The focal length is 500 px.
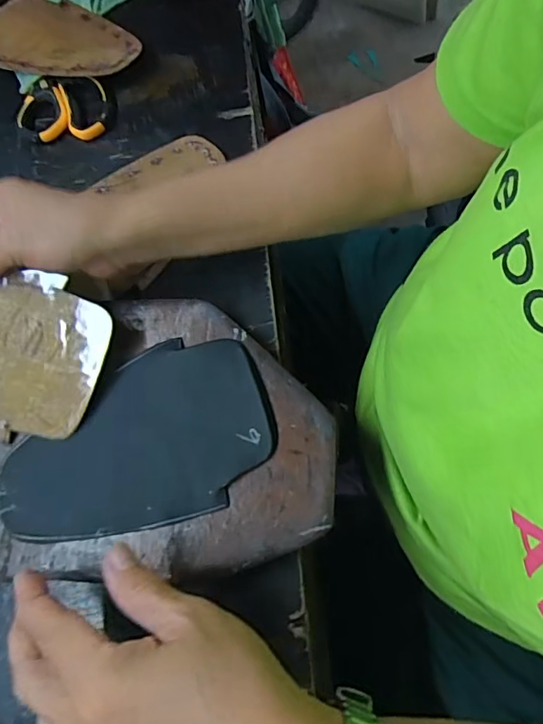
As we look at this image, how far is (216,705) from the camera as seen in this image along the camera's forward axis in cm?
24.2

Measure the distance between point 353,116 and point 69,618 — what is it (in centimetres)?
32.7

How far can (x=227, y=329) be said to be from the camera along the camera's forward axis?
360mm

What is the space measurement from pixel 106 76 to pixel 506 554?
485mm

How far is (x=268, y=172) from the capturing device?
0.333m

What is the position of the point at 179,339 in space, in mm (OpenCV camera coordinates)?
(-60, -21, 364)

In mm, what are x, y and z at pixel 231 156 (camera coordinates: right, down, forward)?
(-33, -182, 419)

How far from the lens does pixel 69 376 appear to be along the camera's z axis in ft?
1.170

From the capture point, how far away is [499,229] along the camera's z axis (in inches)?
8.14

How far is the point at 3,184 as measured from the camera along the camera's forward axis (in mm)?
337

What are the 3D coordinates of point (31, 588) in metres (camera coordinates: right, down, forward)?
(-0.114, 0.106, 0.296)

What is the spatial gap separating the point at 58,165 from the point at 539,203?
0.410 meters

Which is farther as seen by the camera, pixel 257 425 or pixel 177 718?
pixel 257 425

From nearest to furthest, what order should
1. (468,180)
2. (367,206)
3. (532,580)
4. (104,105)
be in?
(532,580), (468,180), (367,206), (104,105)

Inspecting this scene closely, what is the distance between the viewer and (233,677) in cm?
24.8

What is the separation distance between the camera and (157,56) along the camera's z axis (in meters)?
0.459

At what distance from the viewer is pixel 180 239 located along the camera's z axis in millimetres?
341

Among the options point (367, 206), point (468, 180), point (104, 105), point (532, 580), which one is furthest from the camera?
point (104, 105)

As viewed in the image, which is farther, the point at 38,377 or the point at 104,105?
the point at 104,105

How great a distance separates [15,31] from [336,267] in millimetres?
383

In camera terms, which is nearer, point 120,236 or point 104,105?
point 120,236

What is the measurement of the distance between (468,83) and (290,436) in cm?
23.5

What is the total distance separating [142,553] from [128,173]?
29.2cm
